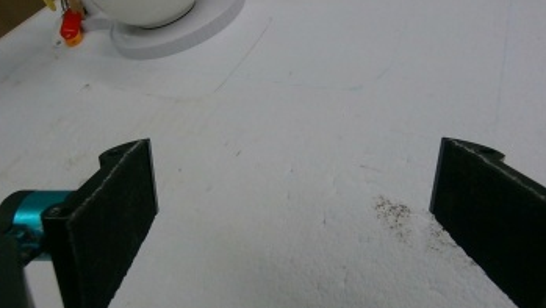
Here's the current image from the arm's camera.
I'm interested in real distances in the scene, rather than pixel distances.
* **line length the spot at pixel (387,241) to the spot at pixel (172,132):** 17.9 cm
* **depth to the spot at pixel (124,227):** 8.1 cm
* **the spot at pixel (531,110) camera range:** 20.4 cm
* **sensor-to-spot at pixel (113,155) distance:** 8.7 cm
